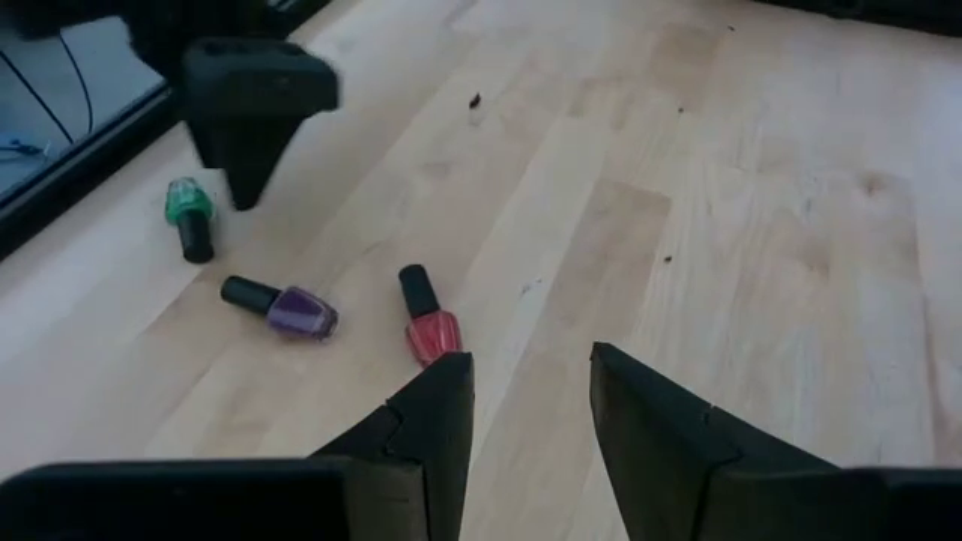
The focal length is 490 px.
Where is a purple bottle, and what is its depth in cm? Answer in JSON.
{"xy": [302, 316], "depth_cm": 24.0}
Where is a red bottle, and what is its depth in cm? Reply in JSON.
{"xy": [432, 331], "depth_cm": 23.4}
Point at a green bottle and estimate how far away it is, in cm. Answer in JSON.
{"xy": [188, 209], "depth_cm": 28.1}
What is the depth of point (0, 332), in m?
0.253
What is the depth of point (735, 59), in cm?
39.1
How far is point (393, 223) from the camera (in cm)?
29.4
